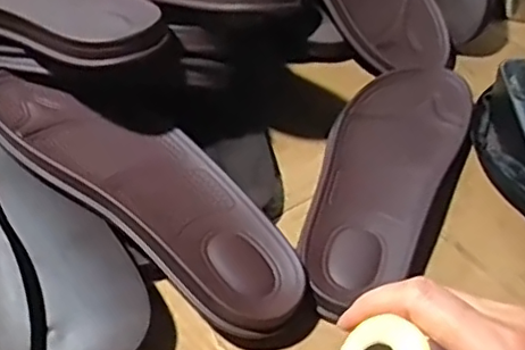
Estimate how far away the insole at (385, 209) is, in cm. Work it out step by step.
Endpoints: (417, 70), (335, 320)
True span ≈ 19.7 cm
Span in pixels = sqrt((417 - 335)^2 + (320 - 70)^2) = 263 px
Focal length ≈ 650 px
Distance = focal length * true span / span in pixels = 650 * 19.7 / 263 = 48.7 cm
